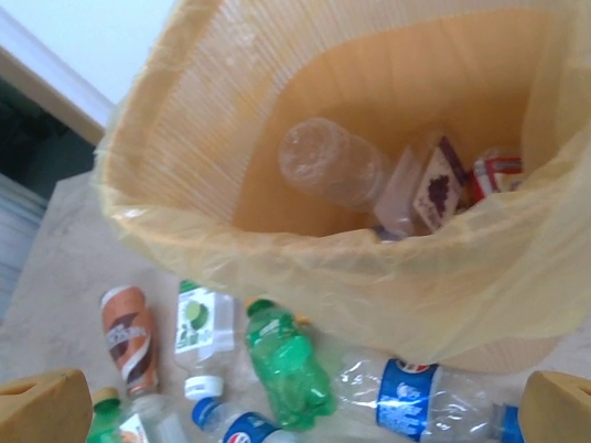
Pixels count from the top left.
Toward the orange-yellow bag liner @ (172,105): must the white-pink-labelled bottle @ (437,182) shift left or right in the frame?
1: left
2: right
-> 1: left
The orange-yellow bag liner @ (172,105) doesn't move. Which direction in the frame, up or down, does the white-pink-labelled bottle @ (437,182) have to travel to reach it?
1: down
2: up
-> 2: up
